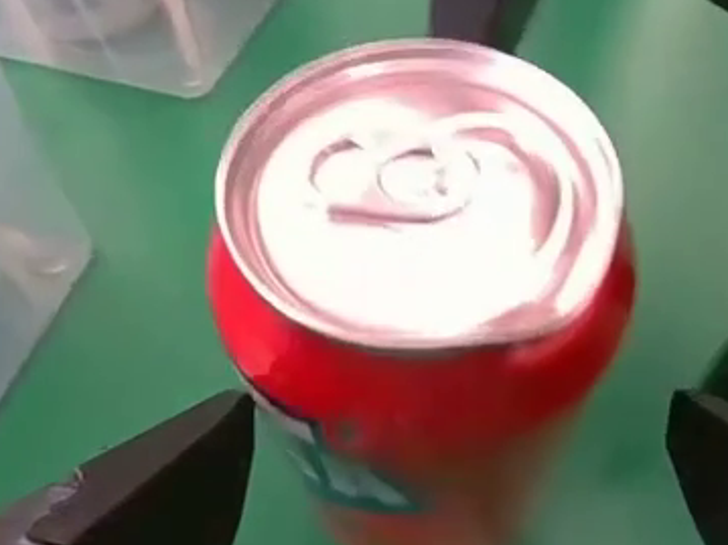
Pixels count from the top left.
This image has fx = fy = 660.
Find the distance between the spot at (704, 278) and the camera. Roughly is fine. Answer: around 8 in
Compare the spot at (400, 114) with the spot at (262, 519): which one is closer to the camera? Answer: the spot at (400, 114)
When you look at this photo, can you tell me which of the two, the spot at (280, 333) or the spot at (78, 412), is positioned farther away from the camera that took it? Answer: the spot at (78, 412)
